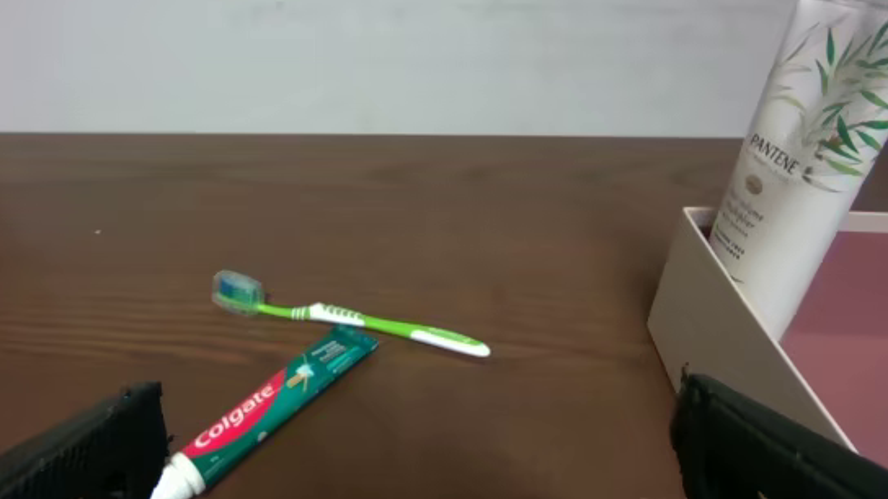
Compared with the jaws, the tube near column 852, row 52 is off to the right.
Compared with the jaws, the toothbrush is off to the left.
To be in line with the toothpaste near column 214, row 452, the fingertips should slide nine centimetres to the left.
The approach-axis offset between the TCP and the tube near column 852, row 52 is fourteen centimetres.
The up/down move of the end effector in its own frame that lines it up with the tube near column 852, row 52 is four centimetres up.
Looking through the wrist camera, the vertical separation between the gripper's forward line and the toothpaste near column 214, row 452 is fourteen centimetres down.
